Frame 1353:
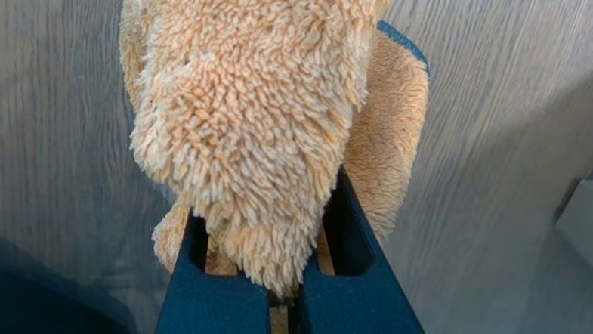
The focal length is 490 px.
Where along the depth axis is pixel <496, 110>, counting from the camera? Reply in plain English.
That's 477 mm.

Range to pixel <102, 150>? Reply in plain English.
Its depth is about 443 mm.

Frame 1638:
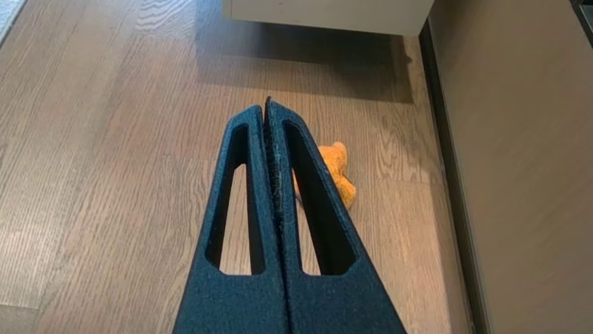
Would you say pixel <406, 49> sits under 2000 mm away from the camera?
yes

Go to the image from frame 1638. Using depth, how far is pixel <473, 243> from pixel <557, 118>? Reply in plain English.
Just about 261 mm.

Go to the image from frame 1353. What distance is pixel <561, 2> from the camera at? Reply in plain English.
434 mm.

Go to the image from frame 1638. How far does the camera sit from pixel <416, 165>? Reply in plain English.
I'd say 936 mm.

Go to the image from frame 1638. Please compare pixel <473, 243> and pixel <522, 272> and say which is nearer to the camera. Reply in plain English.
Going with pixel <522, 272>.

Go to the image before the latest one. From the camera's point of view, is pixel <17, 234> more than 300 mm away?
yes

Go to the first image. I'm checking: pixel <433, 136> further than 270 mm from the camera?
yes

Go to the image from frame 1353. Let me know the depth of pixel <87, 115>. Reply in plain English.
Around 424 mm.

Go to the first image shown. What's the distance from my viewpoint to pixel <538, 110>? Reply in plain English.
482 mm from the camera.

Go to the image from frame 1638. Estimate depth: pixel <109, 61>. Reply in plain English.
Pixel <109, 61> sits about 961 mm away.

